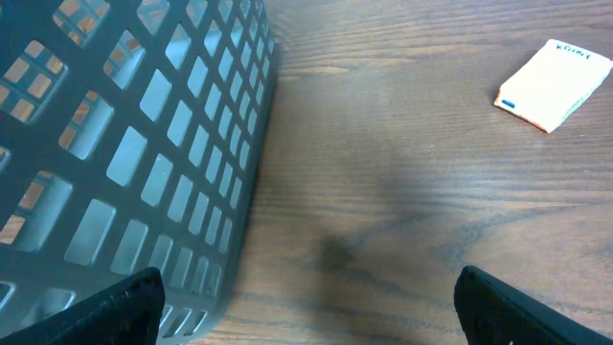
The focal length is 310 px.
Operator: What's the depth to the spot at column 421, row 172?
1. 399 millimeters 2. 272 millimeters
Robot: 2
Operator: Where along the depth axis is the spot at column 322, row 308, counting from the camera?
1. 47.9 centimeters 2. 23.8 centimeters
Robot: 2
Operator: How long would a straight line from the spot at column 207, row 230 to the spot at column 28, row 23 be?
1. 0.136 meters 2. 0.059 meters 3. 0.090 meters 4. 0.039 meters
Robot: 1
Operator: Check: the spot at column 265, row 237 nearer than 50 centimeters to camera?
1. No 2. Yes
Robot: 2
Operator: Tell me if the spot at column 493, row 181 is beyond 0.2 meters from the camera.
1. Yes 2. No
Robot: 1
